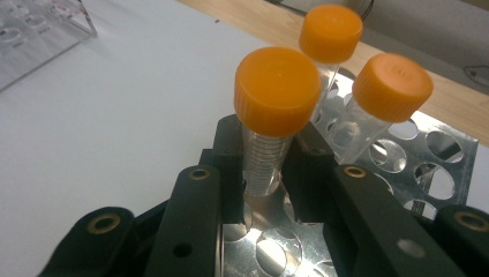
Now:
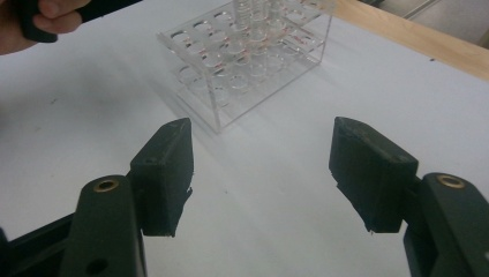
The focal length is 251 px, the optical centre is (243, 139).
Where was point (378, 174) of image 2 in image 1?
on the gripper
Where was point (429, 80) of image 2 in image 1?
[208, 41]
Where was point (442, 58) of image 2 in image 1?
[239, 18]
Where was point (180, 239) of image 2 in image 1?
out of view
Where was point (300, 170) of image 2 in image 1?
[38, 159]
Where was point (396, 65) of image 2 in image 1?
[180, 28]
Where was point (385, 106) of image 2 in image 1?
[156, 74]
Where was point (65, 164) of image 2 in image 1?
out of view
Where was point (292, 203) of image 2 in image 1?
[16, 200]
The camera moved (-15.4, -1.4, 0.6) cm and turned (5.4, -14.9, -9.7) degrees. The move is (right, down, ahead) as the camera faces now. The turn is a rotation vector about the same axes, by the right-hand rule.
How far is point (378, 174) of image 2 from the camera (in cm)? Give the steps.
Match in image 1: it moves with the camera, so can't triangulate
Estimated depth ≈ 7.8 cm
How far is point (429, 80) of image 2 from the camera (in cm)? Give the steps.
Match in image 1: (208, 41)
Lens distortion: small
With the camera's turn undone = (208, 41) rotated by (-5.4, 14.9, 9.7) degrees = (288, 68)
Disparity in x = 288 - 429 = -141 px
Pixels from centre = 288 - 243 = 45 px
Depth = (focal length · move right - pixels from centre · move ahead) / disparity = (251 · (-15.4) - 45 · 0.6) / (-141) = (-3865.4 - 27) / (-141) = -3892.4 / (-141) = 27.6 cm
